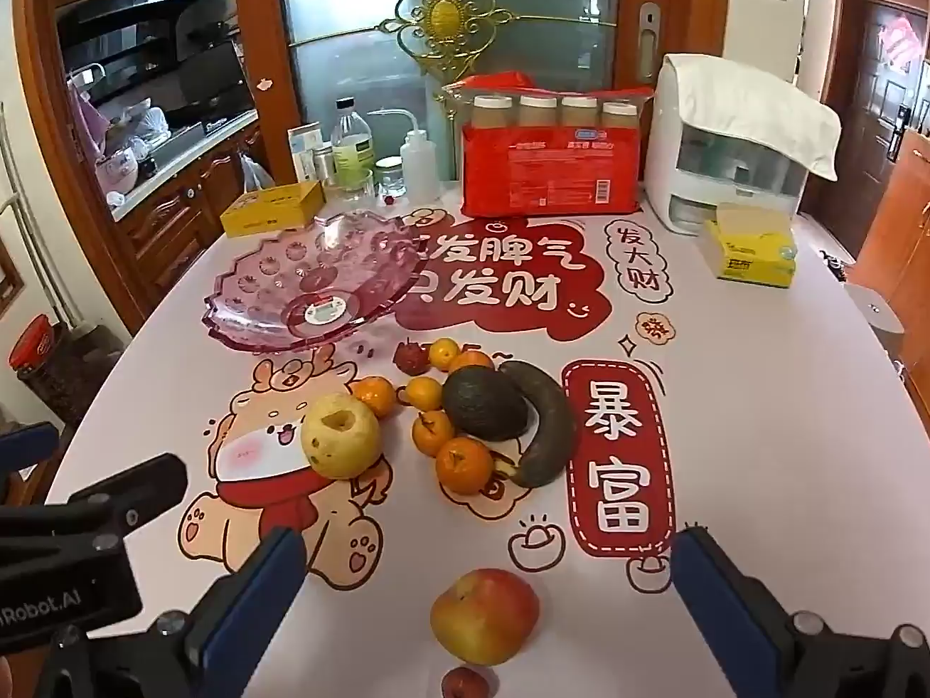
Q1. If they were matching objects, which would take up fewer pixels in this wrist-camera shot, the avocado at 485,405 or the red-yellow apple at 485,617?
(A) the red-yellow apple
(B) the avocado
A1. B

Q2. If this picture were projected onto a screen, which side would the yellow box at 283,206 be on for the audience in front: right or left?
(A) left
(B) right
A2. A

